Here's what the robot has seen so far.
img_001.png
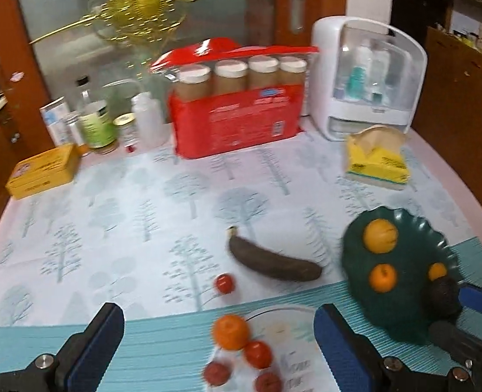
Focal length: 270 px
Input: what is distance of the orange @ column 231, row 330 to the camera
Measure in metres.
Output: 0.268 m.
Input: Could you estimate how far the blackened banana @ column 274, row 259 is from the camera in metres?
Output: 0.339 m.
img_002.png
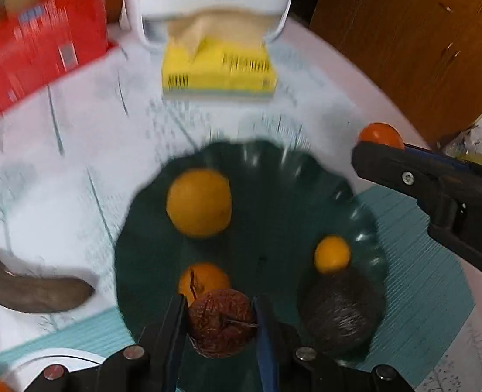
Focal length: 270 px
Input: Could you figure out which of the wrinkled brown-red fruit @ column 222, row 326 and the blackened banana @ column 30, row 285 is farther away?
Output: The blackened banana.
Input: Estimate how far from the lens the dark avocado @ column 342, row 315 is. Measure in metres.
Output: 0.164 m.
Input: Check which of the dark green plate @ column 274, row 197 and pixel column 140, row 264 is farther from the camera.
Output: The dark green plate @ column 274, row 197.
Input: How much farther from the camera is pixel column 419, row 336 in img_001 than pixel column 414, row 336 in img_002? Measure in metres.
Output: 0.046 m.
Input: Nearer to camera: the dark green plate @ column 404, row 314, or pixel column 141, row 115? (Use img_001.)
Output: The dark green plate @ column 404, row 314.
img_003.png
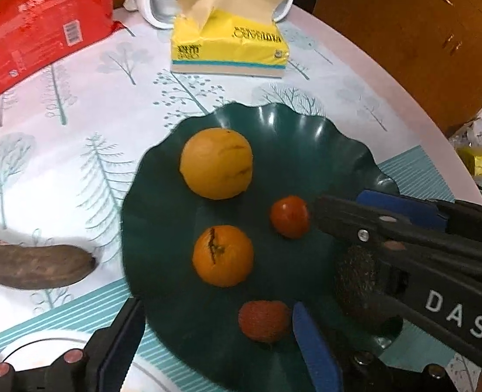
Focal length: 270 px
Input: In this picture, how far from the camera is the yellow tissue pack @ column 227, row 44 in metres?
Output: 0.260 m.
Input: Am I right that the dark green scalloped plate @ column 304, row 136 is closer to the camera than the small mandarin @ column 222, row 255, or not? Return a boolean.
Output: False
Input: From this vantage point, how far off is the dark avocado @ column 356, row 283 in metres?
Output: 0.150 m.
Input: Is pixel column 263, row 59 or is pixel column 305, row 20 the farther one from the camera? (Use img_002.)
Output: Pixel column 305, row 20.
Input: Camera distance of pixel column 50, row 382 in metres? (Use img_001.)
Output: 0.049 m.
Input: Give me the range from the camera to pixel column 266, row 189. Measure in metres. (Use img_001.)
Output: 0.478 m.
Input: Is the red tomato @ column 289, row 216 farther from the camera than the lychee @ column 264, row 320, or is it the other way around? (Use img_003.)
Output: The red tomato.
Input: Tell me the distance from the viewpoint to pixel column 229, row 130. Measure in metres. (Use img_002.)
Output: 0.296 m.
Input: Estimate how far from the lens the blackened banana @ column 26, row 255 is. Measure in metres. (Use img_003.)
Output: 0.135 m.
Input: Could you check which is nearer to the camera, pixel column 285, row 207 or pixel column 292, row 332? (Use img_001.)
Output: Pixel column 292, row 332.
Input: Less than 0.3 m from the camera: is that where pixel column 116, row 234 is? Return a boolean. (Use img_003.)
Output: True
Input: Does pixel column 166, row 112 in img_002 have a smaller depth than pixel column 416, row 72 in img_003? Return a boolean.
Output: True
